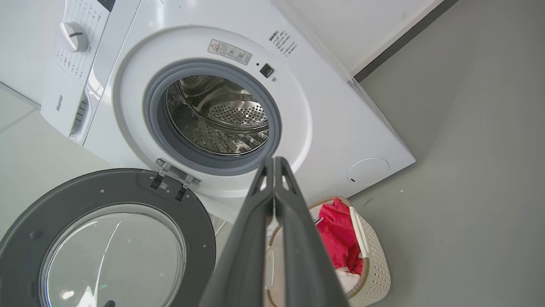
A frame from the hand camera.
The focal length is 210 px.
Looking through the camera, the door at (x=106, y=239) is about 48 centimetres away.
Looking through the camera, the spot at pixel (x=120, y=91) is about 47 centimetres away.
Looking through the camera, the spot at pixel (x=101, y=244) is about 47 centimetres away.
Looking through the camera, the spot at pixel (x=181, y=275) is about 56 centimetres away.
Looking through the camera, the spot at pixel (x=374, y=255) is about 44 centimetres away.
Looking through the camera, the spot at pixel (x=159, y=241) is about 54 centimetres away.
